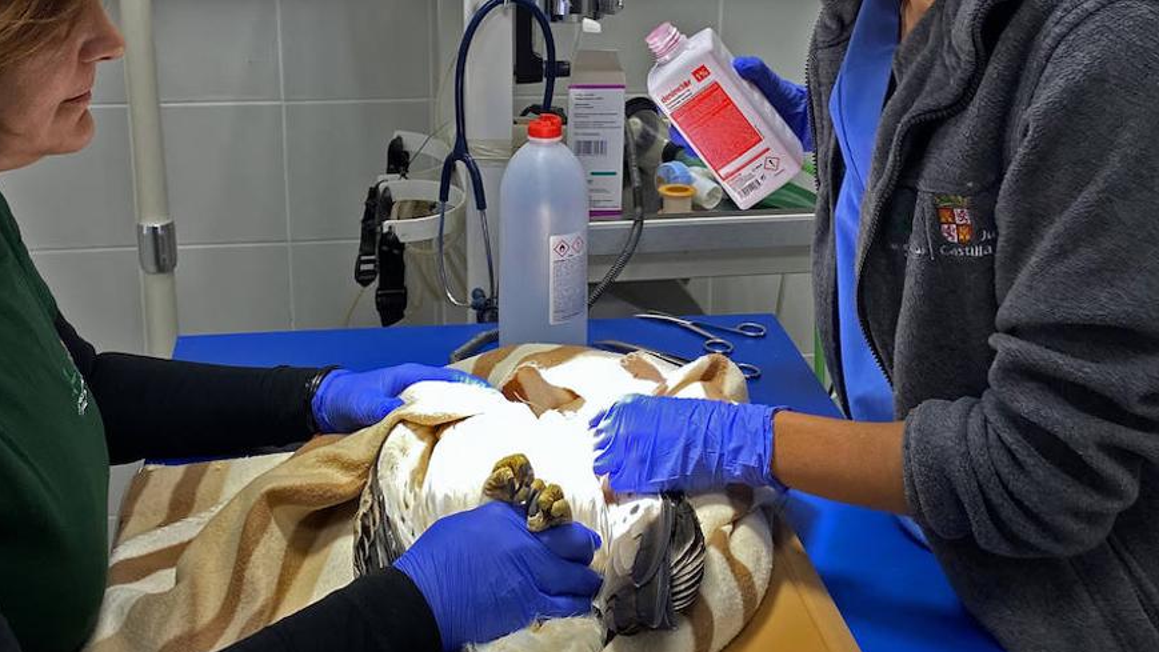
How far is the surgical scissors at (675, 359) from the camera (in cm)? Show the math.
Edge pixels: (601, 340), (761, 373)
Real size parallel to the image plane ≈ 18.7 cm
Size in pixels = √((761 − 601)² + (373 − 340)²) = 163 px
Focal length ≈ 1330 px
Depth = focal length × real size / size in pixels = 1330 × 18.7 / 163 = 152.6 cm
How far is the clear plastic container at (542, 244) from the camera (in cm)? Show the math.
Edge pixels: (542, 112), (542, 343)
Real size parallel to the image plane ≈ 26.0 cm
Size in pixels = 343 − 112 = 231 px
Depth = focal length × real size / size in pixels = 1330 × 26.0 / 231 = 149.7 cm
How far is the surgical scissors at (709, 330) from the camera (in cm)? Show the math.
Edge pixels: (636, 316), (767, 328)
Real size parallel to the image plane ≈ 16.1 cm
Size in pixels = √((767 − 636)² + (328 − 316)²) = 132 px
Depth = focal length × real size / size in pixels = 1330 × 16.1 / 132 = 162.2 cm
